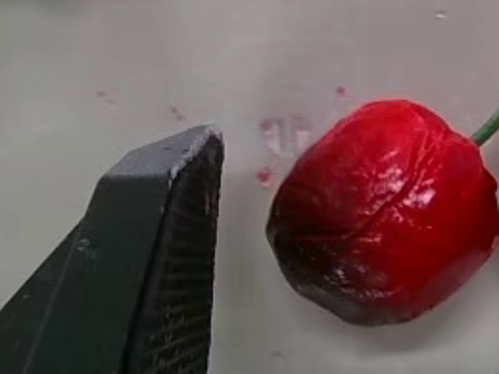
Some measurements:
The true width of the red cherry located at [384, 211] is 1.3 inches.
